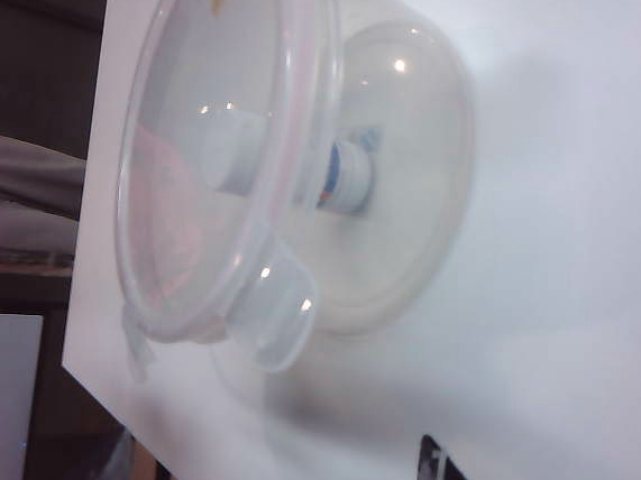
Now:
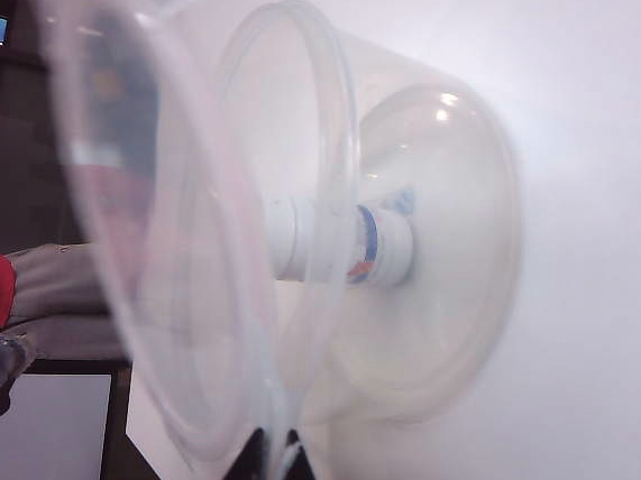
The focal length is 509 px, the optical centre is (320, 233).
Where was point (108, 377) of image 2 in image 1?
[39, 319]
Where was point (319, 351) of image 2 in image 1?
hidden
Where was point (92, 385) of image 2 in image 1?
[23, 330]
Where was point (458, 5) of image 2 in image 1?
out of view
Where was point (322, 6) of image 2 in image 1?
out of view
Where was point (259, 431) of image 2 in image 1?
on the gripper
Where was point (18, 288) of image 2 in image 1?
out of view
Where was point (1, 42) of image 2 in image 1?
out of view
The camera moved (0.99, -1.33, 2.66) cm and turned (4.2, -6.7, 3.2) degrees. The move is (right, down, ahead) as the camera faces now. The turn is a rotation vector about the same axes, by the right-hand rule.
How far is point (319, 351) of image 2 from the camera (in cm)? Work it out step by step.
In image 1: hidden, so can't triangulate
Estimated depth ≈ 24.9 cm
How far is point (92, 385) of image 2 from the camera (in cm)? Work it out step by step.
In image 1: (23, 330)
Lens distortion: small
Without the rotation = (23, 330) rotated by (-4.2, 6.7, -3.2) degrees = (100, 377)
Parallax in x = 100 − 92 = 8 px, too small to triangulate
Estimated depth ≈ 131.9 cm
